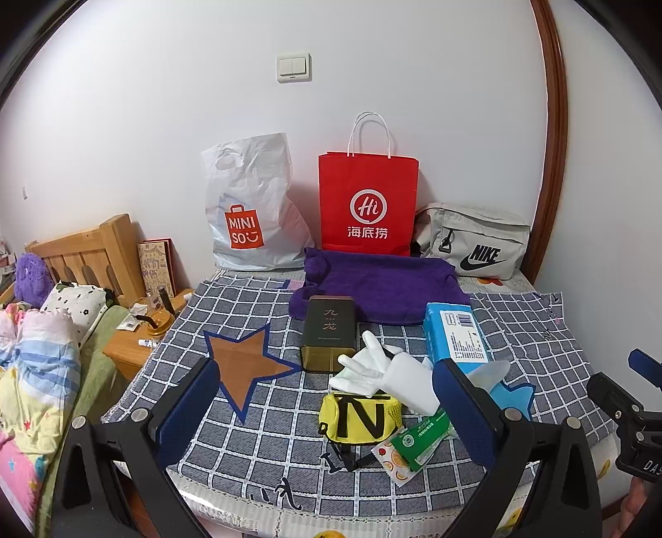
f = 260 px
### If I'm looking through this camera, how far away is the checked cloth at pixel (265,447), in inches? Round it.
11 inches from the camera.

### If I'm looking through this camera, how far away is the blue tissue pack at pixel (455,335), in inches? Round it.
14 inches from the camera.

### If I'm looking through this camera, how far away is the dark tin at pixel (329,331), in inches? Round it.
14 inches from the camera.

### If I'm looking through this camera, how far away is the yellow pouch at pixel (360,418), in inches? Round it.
12 inches from the camera.

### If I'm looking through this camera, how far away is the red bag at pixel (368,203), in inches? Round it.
22 inches from the camera.

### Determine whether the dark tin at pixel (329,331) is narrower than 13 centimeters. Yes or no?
yes

